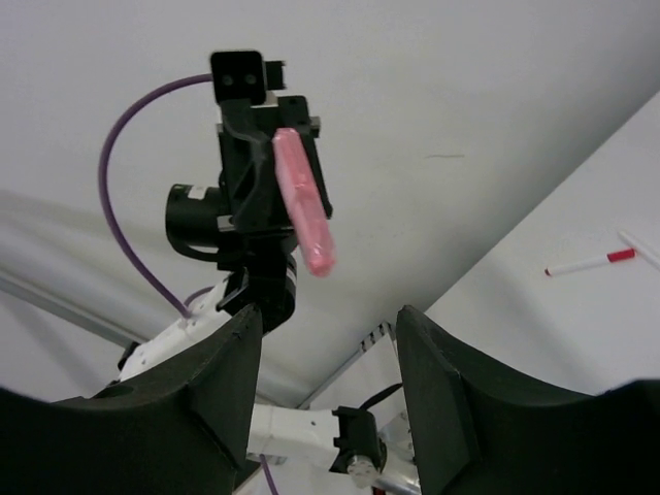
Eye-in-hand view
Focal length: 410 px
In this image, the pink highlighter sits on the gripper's left.
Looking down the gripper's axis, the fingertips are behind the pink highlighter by 0.055 meters.
